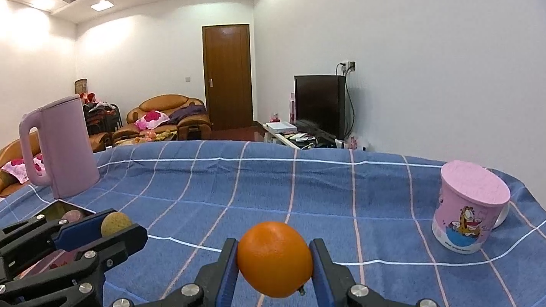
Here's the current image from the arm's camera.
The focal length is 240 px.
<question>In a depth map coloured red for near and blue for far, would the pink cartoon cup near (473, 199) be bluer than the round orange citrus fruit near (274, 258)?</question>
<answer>yes</answer>
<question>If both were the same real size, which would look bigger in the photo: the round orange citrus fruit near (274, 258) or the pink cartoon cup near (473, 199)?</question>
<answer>the round orange citrus fruit</answer>
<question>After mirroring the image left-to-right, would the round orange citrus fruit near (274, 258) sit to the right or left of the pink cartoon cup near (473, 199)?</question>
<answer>right</answer>
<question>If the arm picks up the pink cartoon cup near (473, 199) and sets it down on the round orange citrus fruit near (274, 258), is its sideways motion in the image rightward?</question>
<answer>no</answer>
